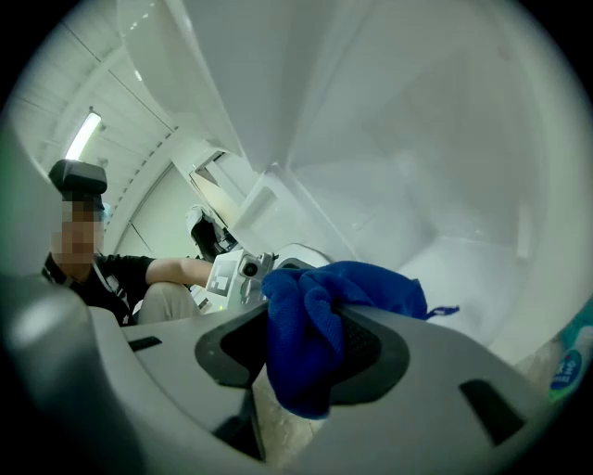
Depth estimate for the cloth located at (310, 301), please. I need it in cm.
Close to 9.1 centimeters.
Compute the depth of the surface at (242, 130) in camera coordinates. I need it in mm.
It's about 100 millimeters away.
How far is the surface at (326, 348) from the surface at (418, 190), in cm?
Around 28.5 centimeters.
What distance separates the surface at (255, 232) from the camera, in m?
Roughly 0.416 meters.
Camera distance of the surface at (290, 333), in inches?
The surface at (290, 333) sits about 3.1 inches away.
